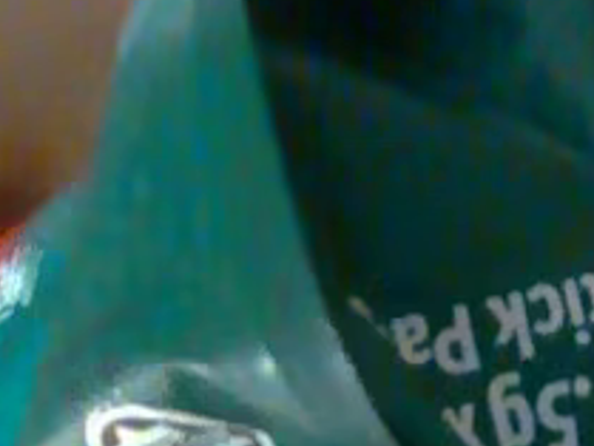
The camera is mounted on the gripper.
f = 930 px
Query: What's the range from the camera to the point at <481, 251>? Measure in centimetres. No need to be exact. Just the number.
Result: 9
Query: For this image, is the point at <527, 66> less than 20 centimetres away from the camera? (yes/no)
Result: yes
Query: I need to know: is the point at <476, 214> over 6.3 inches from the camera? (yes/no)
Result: no
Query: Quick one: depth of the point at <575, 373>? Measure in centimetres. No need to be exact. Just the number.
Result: 9
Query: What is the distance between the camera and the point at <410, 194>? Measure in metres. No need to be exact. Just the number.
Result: 0.10
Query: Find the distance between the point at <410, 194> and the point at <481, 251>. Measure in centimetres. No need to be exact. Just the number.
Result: 1
